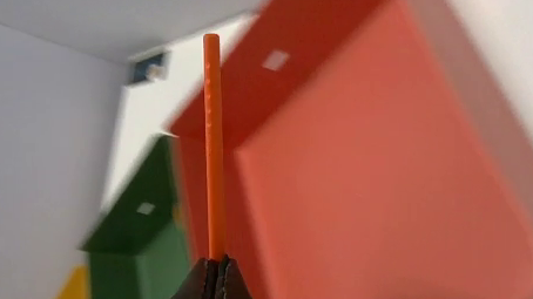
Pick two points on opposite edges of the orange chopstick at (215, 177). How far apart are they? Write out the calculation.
Actual size ≈ 7.4 cm
Opposite edges: (212, 34), (217, 260)
Size in the image = √((217 - 212)² + (260 - 34)²) = 226 px
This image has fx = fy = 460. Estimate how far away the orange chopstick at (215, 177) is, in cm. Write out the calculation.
Distance = focal length · actual size / size in the image = 460 · 7.4 / 226 = 15.1 cm
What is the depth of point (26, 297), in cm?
61.0
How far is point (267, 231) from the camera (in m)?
0.33
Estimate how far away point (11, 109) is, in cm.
57.2
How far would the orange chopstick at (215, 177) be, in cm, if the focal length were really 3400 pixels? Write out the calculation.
Distance = focal length · actual size / size in the image = 3400 · 7.4 / 226 = 111.3 cm
